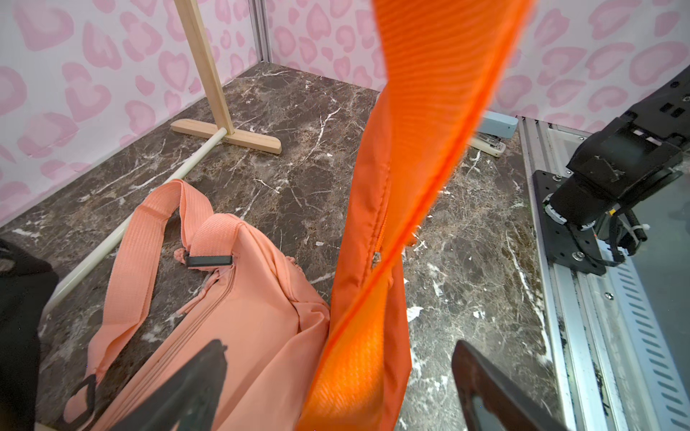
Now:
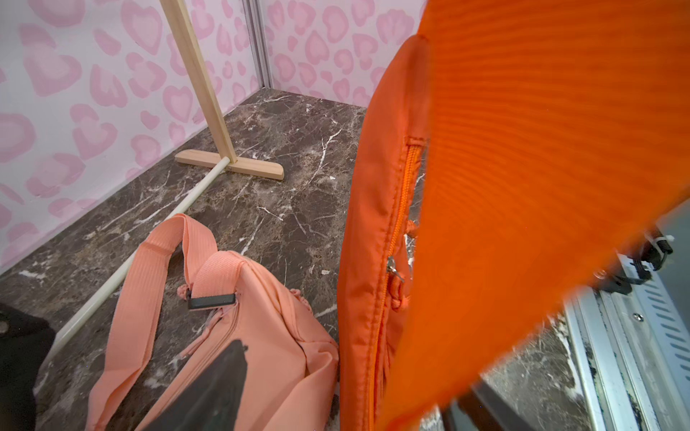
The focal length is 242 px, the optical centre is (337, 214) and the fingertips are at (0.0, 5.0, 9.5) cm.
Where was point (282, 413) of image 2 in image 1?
[273, 366]
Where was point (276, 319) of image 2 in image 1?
[272, 280]
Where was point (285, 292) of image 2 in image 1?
[281, 257]
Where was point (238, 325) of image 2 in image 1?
[234, 287]
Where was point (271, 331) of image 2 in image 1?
[267, 291]
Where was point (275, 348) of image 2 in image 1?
[269, 307]
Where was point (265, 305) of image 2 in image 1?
[262, 266]
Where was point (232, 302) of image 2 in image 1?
[229, 264]
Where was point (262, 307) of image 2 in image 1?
[258, 268]
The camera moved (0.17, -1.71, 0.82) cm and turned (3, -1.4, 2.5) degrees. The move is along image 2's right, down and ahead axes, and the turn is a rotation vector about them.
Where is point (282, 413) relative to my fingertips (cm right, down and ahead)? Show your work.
Same point in image 1: (273, 366)
Lens distortion: small
Corrected for the turn = (273, 366) rotated by (-3, 1.4, -2.5) degrees = (284, 386)
Shift in y = 386 - 413 = -27 px
Pixels from centre = 386 - 214 = 172 px
Depth = (focal length · move down - pixels from centre · move ahead) / shift = (242 · (-1.71) - 172 · 0.82) / (-27) = (-413.82 - 141.04) / (-27) = -554.86 / (-27) = 20.6 cm
Right of the camera ≈ -4.6 cm
Down from the camera ≈ 15.9 cm
Offset = (right, down, depth) - fingertips = (-4.6, 15.9, 20.6) - (0.0, 5.0, 9.5) = (-4.6, 10.9, 11.1) cm
Between the fingers? no
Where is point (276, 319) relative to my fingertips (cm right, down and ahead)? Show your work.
Same point in image 1: (272, 280)
Lens distortion: small, but non-square pixels can throw off triangulation
Depth ≈ 22.7 cm
Right of the camera ≈ -5.7 cm
Down from the camera ≈ 9.2 cm
Offset = (right, down, depth) - fingertips = (-5.7, 9.2, 22.7) - (0.0, 5.0, 9.5) = (-5.7, 4.2, 13.2) cm
Between the fingers? no
